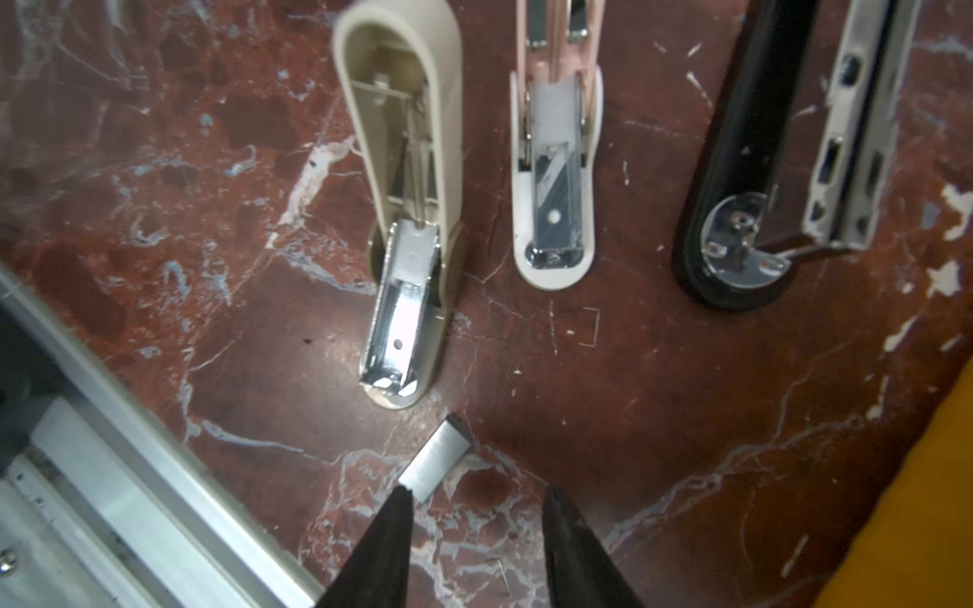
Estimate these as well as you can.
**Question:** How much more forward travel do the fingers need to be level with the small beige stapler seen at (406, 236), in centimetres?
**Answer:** roughly 4.6 cm

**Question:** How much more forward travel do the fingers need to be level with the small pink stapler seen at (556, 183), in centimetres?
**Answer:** roughly 5.4 cm

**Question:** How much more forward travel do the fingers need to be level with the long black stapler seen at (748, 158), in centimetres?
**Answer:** roughly 5.7 cm

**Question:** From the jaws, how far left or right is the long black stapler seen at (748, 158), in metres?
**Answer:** 0.091 m right

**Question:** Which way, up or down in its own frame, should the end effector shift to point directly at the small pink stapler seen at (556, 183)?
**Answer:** up

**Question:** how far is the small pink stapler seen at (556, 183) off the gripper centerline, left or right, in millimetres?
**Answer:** 28 mm right

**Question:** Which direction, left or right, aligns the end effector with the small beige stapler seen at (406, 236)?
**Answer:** left

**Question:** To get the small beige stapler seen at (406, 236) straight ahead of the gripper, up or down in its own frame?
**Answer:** up

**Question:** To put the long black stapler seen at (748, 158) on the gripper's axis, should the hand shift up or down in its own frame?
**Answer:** up

